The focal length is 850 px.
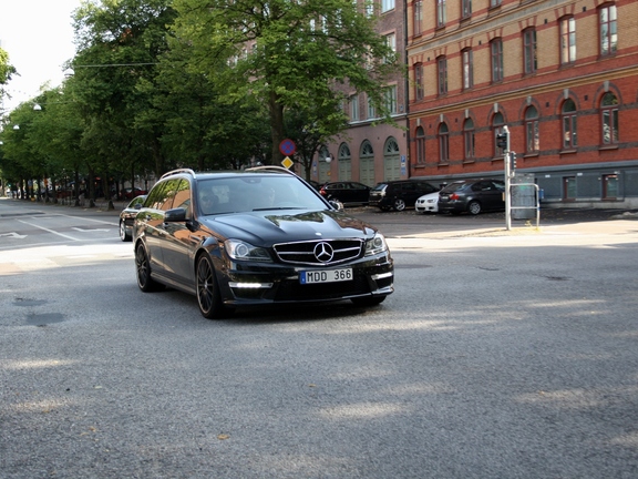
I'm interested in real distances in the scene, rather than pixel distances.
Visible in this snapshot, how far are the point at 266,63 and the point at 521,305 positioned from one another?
27.1 metres

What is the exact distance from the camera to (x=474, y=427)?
460 cm

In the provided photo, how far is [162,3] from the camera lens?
161ft

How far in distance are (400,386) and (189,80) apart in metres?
43.2

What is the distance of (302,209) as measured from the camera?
379 inches

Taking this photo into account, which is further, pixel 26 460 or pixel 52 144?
pixel 52 144

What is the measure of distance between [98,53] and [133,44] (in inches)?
82.4

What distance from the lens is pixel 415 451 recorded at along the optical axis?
422cm

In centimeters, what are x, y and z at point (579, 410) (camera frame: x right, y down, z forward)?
(149, 98, 486)

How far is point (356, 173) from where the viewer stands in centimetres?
5543

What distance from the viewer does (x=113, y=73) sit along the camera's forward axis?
159 ft

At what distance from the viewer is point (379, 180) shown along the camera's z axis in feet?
173

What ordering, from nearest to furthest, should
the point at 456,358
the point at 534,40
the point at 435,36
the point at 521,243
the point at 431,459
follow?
the point at 431,459
the point at 456,358
the point at 521,243
the point at 534,40
the point at 435,36

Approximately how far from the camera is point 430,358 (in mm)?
6420

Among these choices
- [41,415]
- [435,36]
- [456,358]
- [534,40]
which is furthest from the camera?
[435,36]

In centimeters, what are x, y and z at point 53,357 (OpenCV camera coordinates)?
(-218, 97, 701)

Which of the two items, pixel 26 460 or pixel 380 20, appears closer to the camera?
pixel 26 460

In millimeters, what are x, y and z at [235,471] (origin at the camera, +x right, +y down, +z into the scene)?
(-392, 1087, 3997)

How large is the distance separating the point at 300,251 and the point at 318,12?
94.1ft

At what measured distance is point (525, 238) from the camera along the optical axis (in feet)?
67.4

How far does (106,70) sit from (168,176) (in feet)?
129

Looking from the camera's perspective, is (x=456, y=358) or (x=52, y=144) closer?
(x=456, y=358)

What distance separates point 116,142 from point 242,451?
53.0 m
